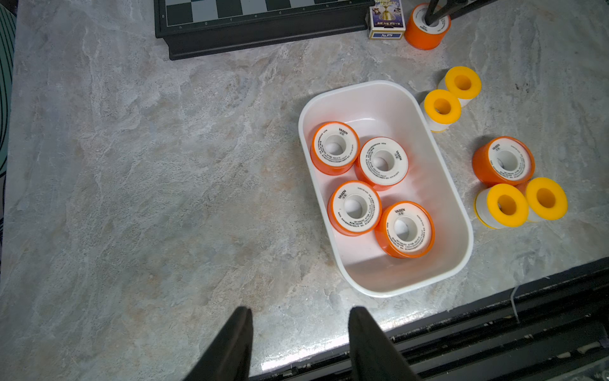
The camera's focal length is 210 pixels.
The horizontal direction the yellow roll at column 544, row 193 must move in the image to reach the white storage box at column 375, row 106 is left.
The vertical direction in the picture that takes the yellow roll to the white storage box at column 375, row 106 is up.
